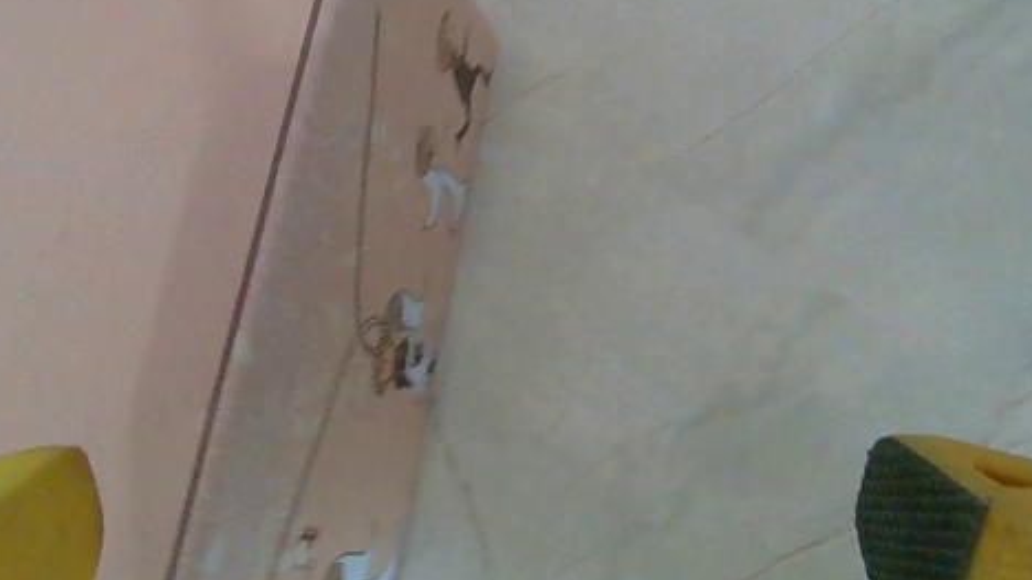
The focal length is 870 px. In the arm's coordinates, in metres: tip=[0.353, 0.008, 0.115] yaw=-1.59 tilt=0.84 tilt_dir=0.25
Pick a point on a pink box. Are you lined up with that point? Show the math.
Pink box: pixel (131, 84)
Going straight down, the gripper lands at: (618, 481)
Offset right in the picture ~ -0.065 m
Offset up in the picture ~ 0.065 m
Picture right, in the arm's axes = (cos(yaw), sin(yaw)) = (cos(-1.59), sin(-1.59)) = (-0.019, -1.000)
Picture up, in the arm's axes = (-sin(yaw), cos(yaw)) = (1.000, -0.019)
Move = offset right * picture right + offset up * picture up = -0.065 * (-0.019, -1.000) + 0.065 * (1.000, -0.019) = (0.066, 0.064) m
Goal = tip + move = (0.353, 0.008) + (0.066, 0.064) = (0.419, 0.072) m
Distance to move = sqrt(0.066**2 + 0.064**2) = 0.092 m
Lined up (within 0.02 m)? 0.092 >= 0.02, so no
